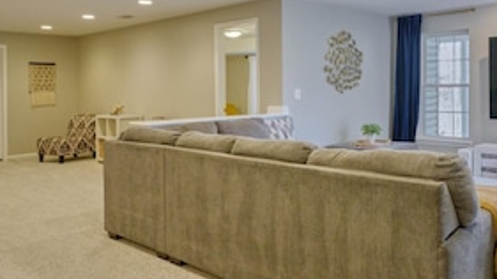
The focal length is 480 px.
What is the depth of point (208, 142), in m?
3.069
